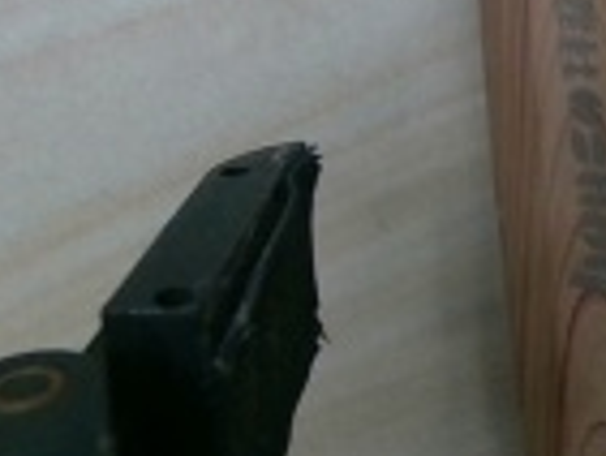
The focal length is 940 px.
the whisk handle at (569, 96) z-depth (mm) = 133
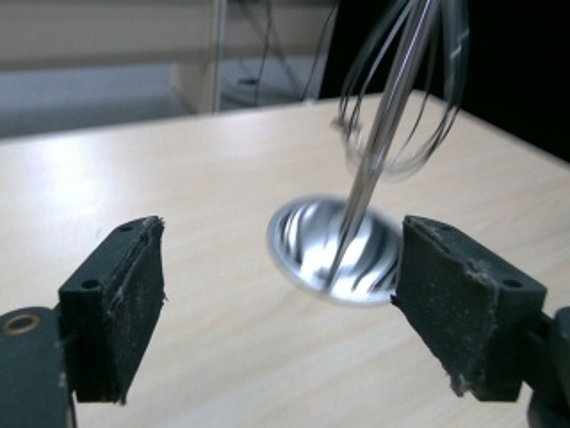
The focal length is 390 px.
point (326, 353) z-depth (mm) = 289
